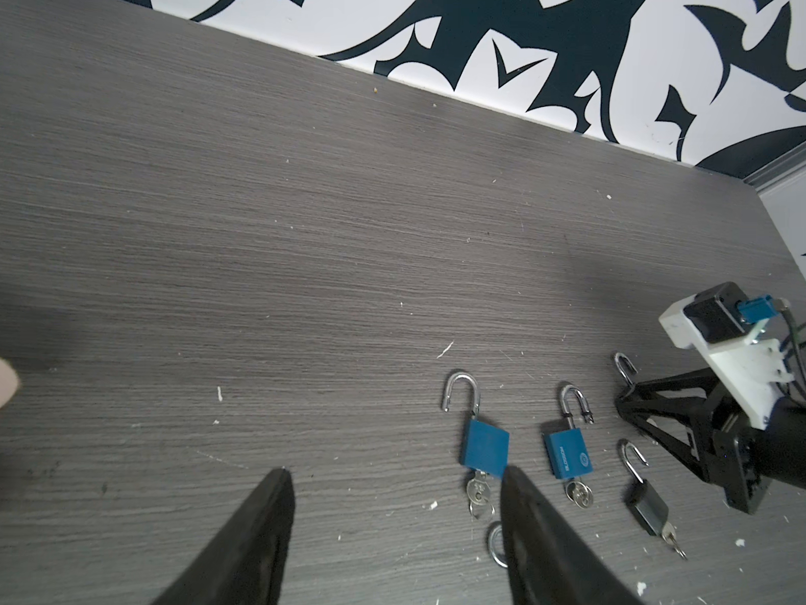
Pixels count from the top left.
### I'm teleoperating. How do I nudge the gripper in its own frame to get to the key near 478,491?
right by 7.1 centimeters / down by 16.4 centimeters / forward by 11.4 centimeters

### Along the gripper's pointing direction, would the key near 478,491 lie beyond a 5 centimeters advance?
yes

